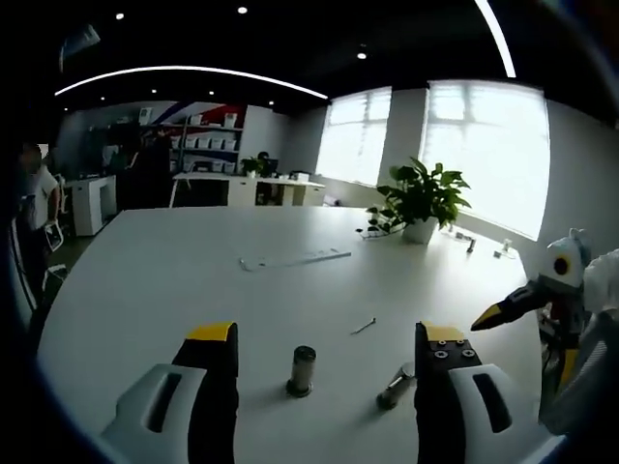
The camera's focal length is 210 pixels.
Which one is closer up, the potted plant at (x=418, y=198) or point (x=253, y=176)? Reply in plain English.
From the camera's viewpoint, the closer of the potted plant at (x=418, y=198) and point (x=253, y=176) is the potted plant at (x=418, y=198).
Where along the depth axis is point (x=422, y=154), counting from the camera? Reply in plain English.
Point (x=422, y=154) appears at a camera distance of 7.9 ft.
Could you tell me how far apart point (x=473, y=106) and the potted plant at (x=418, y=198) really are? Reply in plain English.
The segment joining point (x=473, y=106) and the potted plant at (x=418, y=198) has a length of 7.7 ft.
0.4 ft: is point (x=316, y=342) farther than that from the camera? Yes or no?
Yes
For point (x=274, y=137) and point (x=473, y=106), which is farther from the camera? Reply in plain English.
As for point (x=274, y=137) and point (x=473, y=106), the farther away is point (x=274, y=137).
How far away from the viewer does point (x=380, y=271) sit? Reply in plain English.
In camera coordinates, point (x=380, y=271) has a depth of 1.6 ft.
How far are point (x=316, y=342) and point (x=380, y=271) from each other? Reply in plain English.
The 3D distance between point (x=316, y=342) and point (x=380, y=271) comes to 1.0 ft.
